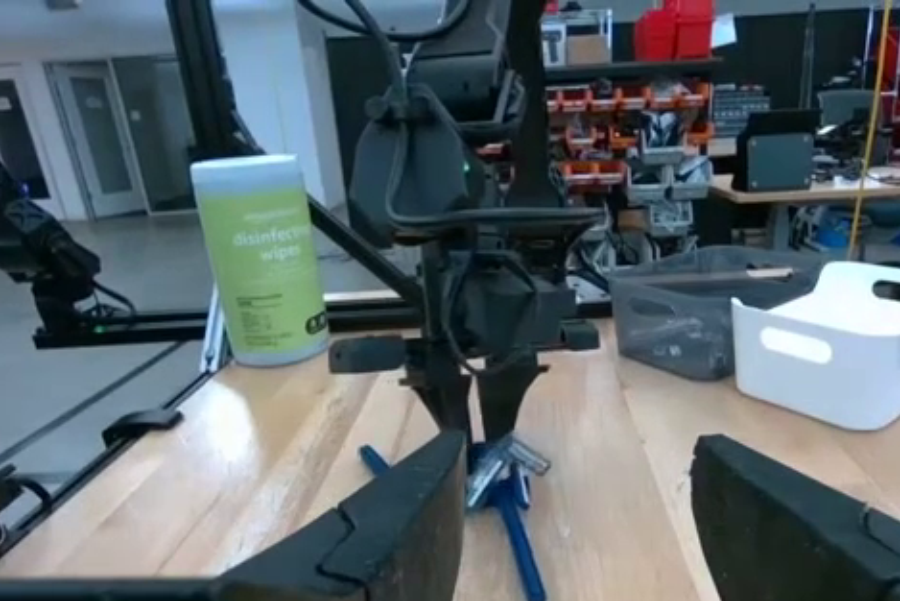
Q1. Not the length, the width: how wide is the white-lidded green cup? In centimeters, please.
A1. 9.9 cm.

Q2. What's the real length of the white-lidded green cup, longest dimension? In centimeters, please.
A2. 20.8 cm.

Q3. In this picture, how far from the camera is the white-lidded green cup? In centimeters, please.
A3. 58.9 cm.

